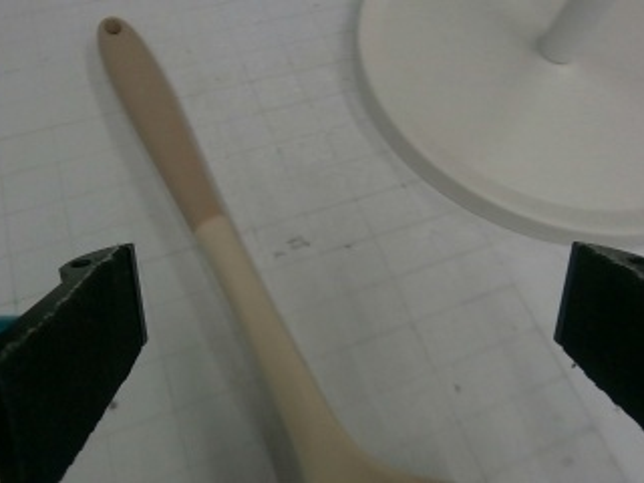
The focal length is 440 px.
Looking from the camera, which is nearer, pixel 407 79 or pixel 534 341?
pixel 534 341

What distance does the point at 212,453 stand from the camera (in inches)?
5.83

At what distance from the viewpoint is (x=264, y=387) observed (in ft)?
0.521

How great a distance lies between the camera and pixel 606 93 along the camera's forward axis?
22.2cm

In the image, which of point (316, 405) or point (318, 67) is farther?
point (318, 67)

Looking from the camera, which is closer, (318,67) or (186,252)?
(186,252)

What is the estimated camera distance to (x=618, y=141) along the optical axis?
0.690 feet

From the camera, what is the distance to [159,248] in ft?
0.577

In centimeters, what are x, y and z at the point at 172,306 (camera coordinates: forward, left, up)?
(16.7, 5.8, -2.5)

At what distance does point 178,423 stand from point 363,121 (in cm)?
15.4

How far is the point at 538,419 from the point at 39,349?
0.168m

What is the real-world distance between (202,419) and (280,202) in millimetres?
92

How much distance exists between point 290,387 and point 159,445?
0.049 metres

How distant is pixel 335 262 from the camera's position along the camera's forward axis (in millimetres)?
182

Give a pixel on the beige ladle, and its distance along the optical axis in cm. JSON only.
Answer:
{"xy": [208, 216], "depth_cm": 16.9}

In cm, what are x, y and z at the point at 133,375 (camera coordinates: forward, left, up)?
(15.5, 6.8, -4.9)

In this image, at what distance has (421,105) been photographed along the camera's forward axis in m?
0.207

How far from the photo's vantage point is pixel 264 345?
15.5cm
